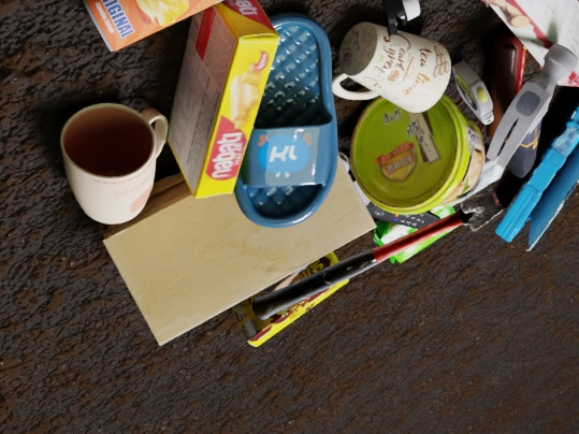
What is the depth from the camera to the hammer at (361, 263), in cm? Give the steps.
Edge pixels: (255, 316), (499, 201)
True span across the view ~ 32.5 cm
Span in the image = sqrt((499 - 255)**2 + (316 - 201)**2) = 270 px
Focal length ~ 990 px
Distance from the camera = focal length * true span / span in the image = 990 * 32.5 / 270 = 119.2 cm
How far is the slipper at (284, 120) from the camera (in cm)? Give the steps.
Edge pixels: (313, 19), (269, 227)
True span across the view ~ 20.6 cm
Span in the image = sqrt((313 - 269)**2 + (227 - 19)**2) = 213 px
Distance from the camera = focal length * true span / span in the image = 990 * 20.6 / 213 = 95.7 cm
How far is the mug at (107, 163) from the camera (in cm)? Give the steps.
Edge pixels: (113, 103), (113, 224)
True span across the view ~ 11.5 cm
Span in the image = 224 - 103 = 121 px
Distance from the camera = focal length * true span / span in the image = 990 * 11.5 / 121 = 94.1 cm
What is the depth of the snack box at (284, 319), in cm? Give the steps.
Edge pixels: (245, 336), (345, 280)
True span across the view ~ 14.7 cm
Span in the image = sqrt((345 - 245)**2 + (336 - 280)**2) = 115 px
Distance from the camera = focal length * true span / span in the image = 990 * 14.7 / 115 = 126.5 cm
